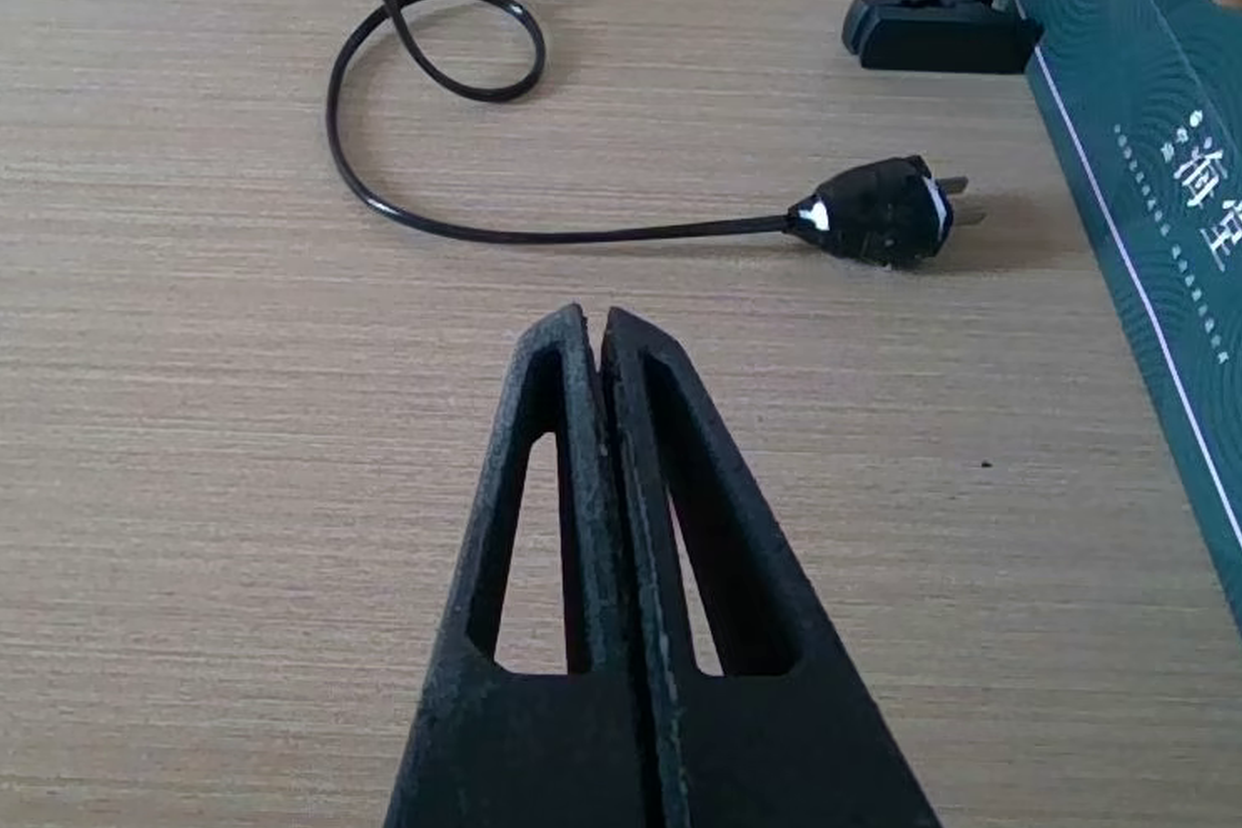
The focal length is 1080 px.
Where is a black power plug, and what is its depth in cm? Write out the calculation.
Position in the image: (875, 216)
Endpoints: (801, 239), (950, 198)
Size in pixels = sqrt((950 - 801)^2 + (239 - 198)^2) = 155 px
Real size ≈ 5.2 cm
Distance = focal length * real size / size in pixels = 1080 * 5.2 / 155 = 36.2 cm
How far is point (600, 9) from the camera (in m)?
0.423
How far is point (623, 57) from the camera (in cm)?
40.6
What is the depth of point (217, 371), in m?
0.314
